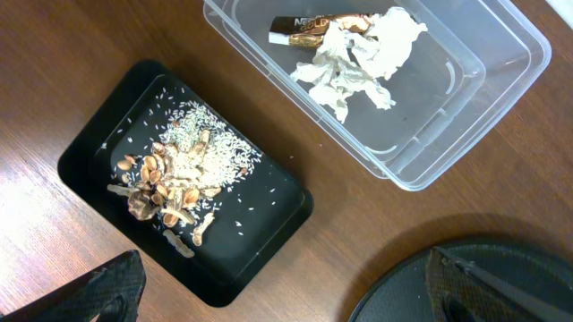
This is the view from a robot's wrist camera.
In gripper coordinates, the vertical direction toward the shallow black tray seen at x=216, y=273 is down.
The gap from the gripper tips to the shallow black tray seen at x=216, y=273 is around 324 mm.
